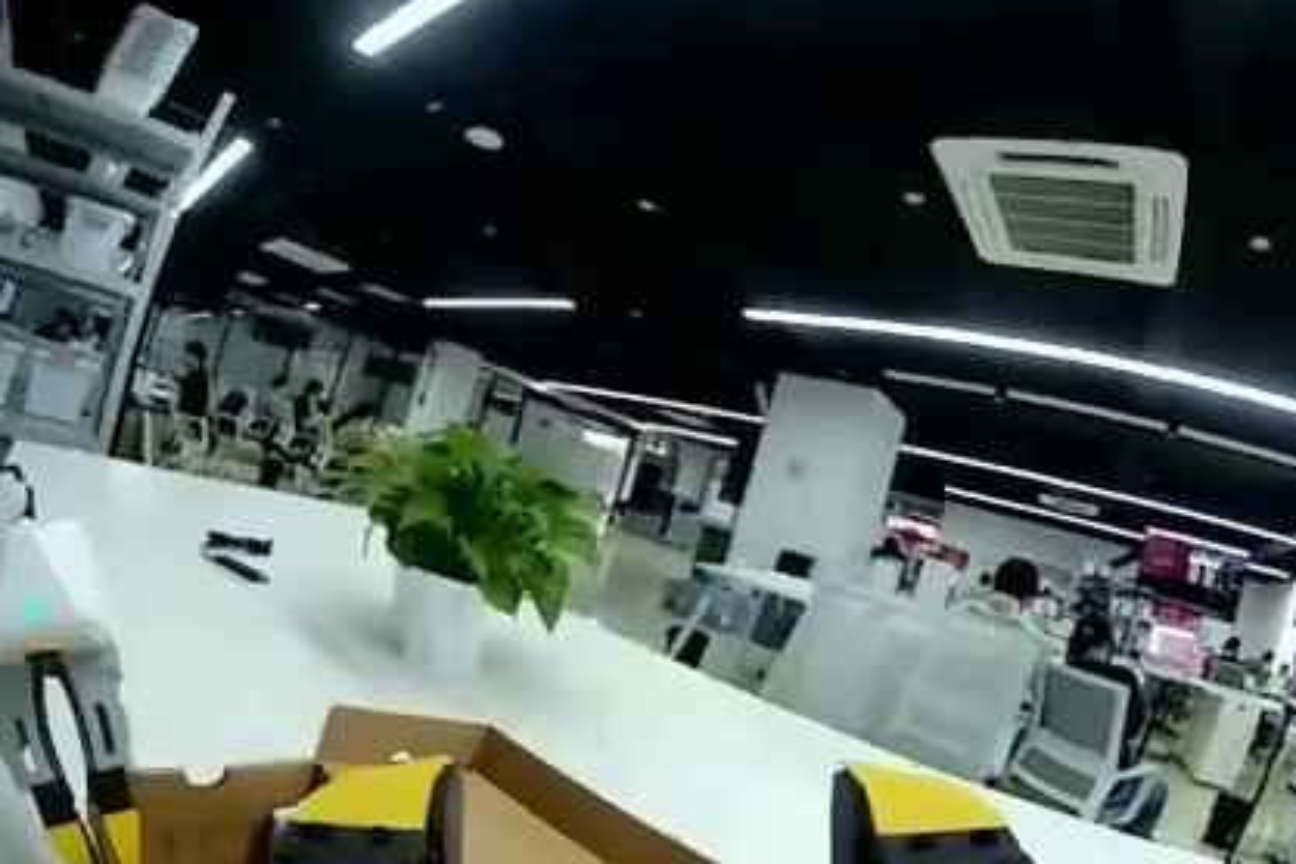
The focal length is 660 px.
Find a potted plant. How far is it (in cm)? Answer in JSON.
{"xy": [480, 533], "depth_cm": 81.6}
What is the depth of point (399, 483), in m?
0.832
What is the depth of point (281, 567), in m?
1.057
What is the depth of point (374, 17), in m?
2.111
